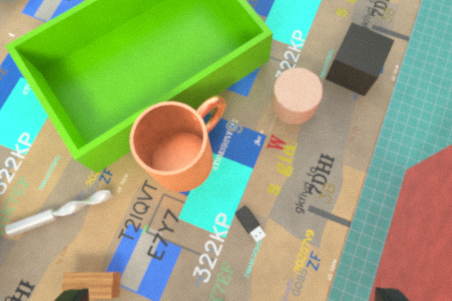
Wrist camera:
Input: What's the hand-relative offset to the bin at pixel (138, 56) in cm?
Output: 11.4 centimetres to the left, 8.6 centimetres up, 39.4 centimetres forward
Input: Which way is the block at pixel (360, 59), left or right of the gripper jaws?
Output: Right
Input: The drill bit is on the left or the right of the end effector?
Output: Left
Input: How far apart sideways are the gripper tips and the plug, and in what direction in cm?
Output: 1.7 centimetres to the right
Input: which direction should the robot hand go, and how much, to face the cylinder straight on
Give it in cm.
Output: 6.7 centimetres to the right, 4.1 centimetres up
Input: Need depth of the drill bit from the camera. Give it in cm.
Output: Around 42.1 centimetres
